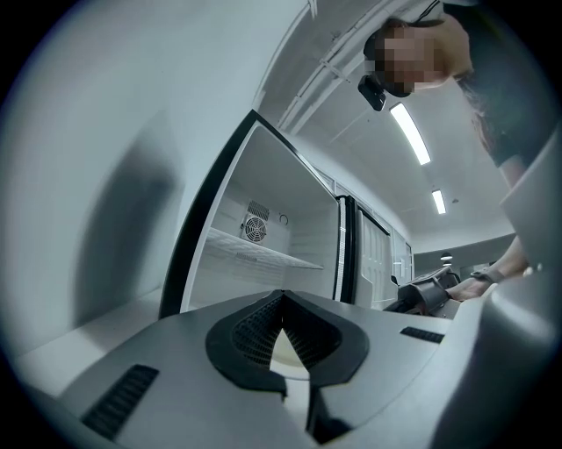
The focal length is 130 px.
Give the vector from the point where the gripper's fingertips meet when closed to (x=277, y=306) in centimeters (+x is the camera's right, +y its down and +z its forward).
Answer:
(-1.1, 1.0, -1.5)

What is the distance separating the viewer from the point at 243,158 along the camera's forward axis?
1.069 feet

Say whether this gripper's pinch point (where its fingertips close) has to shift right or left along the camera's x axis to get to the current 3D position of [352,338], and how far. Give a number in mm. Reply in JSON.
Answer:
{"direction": "right", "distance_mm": 25}

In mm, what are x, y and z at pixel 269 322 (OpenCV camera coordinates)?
(-8, 71, 85)

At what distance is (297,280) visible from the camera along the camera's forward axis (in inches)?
17.85

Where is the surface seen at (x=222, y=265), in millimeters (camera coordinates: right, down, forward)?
(-167, 114, 356)

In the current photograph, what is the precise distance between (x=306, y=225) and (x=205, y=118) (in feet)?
1.821

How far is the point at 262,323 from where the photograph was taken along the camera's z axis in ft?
0.255

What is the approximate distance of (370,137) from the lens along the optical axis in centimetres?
201.0

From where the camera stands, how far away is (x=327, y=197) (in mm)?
439

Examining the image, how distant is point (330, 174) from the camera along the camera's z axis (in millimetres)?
1881

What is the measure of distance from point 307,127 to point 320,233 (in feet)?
7.352

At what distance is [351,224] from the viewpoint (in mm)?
408

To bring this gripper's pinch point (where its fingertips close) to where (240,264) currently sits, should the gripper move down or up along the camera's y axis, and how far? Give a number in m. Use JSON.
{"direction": "down", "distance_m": 0.068}

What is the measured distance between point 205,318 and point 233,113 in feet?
3.006

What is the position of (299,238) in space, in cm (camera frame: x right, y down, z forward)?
(7.4, 5.0, 52.5)

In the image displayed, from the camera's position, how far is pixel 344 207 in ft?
1.479

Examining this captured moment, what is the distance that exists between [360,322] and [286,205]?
1.606 ft

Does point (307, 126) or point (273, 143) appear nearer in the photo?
point (273, 143)

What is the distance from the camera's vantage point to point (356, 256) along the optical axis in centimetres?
36.9

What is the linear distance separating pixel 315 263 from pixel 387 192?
3972mm

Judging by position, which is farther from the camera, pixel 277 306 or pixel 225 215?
pixel 225 215

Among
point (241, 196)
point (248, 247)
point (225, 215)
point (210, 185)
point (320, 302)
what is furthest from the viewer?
point (241, 196)

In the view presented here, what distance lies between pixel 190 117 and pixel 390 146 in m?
3.300

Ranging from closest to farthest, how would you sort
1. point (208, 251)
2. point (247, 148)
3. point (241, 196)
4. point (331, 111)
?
point (247, 148) < point (208, 251) < point (241, 196) < point (331, 111)

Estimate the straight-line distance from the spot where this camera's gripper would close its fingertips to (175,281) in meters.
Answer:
0.126

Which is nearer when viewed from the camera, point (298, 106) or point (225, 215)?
point (225, 215)
